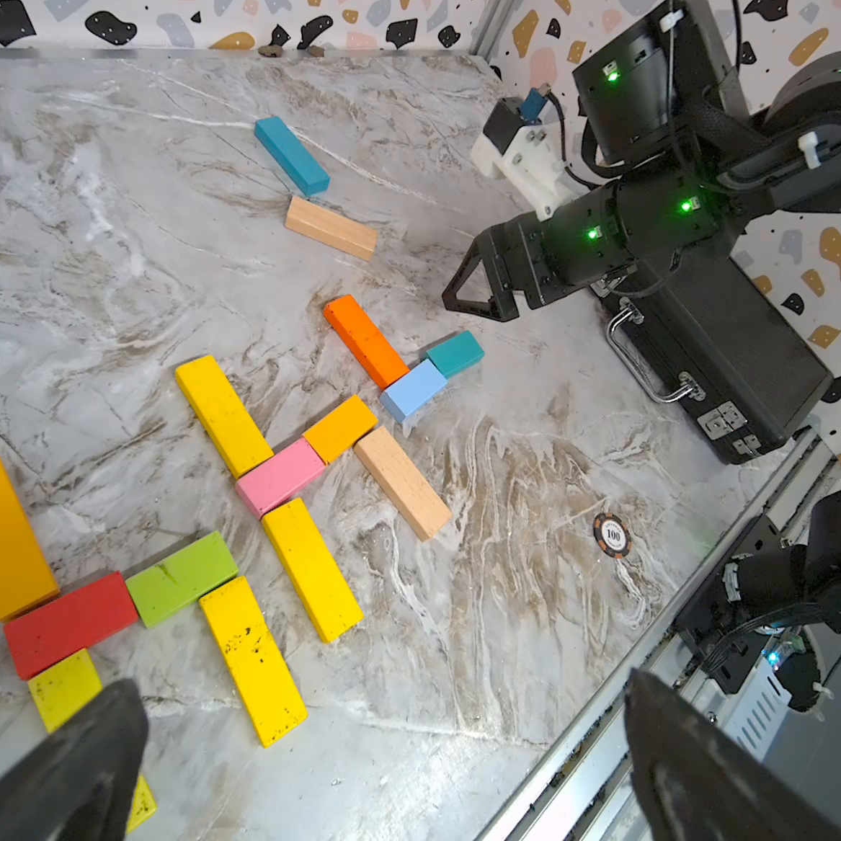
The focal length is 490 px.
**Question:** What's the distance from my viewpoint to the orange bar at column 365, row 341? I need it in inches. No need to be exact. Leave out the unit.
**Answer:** 17

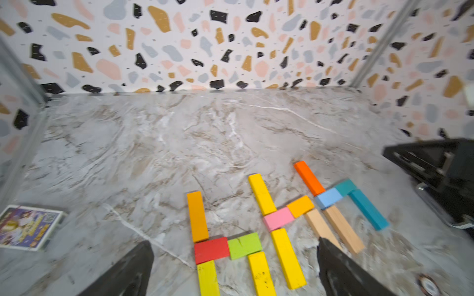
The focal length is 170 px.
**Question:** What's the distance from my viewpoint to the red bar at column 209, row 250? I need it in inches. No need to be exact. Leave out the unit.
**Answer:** 12

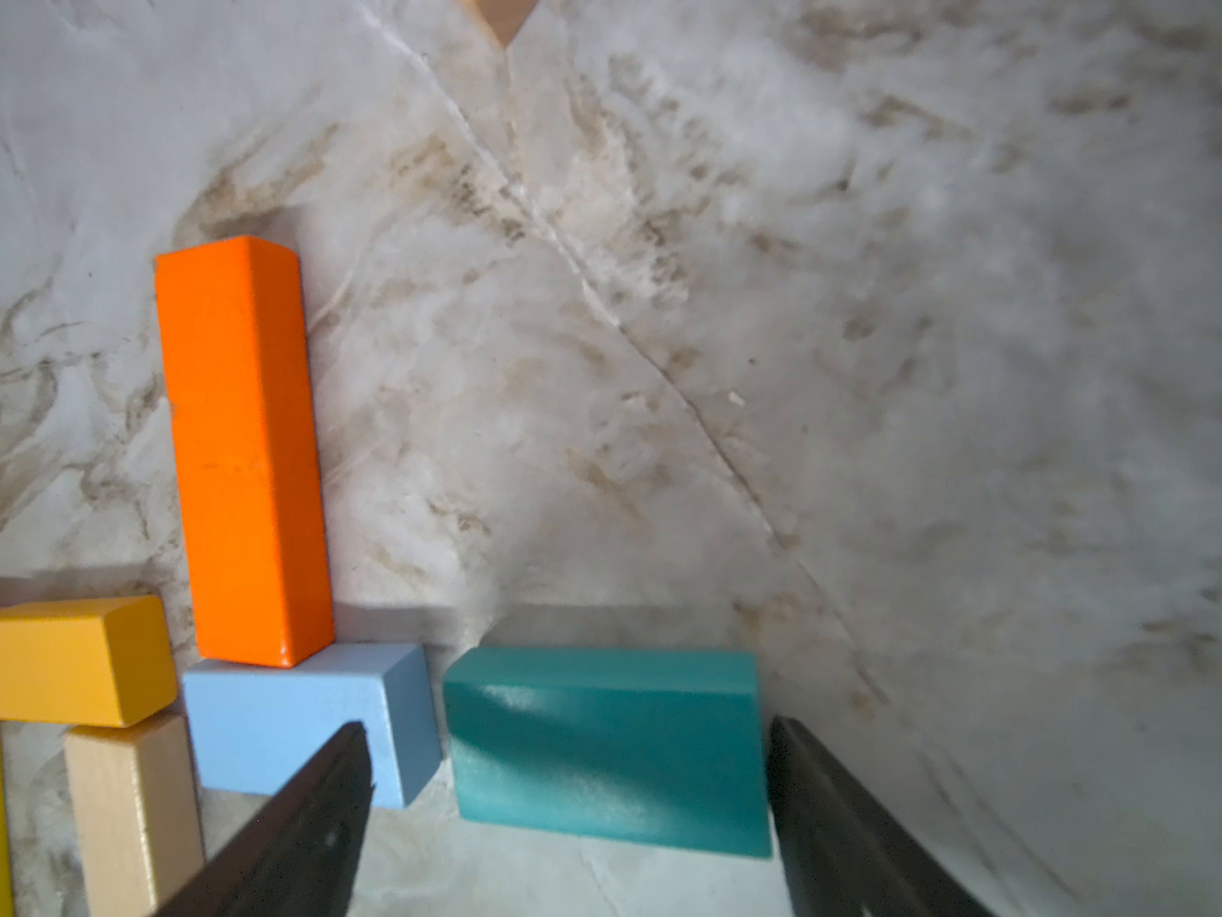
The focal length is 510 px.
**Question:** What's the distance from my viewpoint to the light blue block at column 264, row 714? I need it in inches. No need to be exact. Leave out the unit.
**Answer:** 5

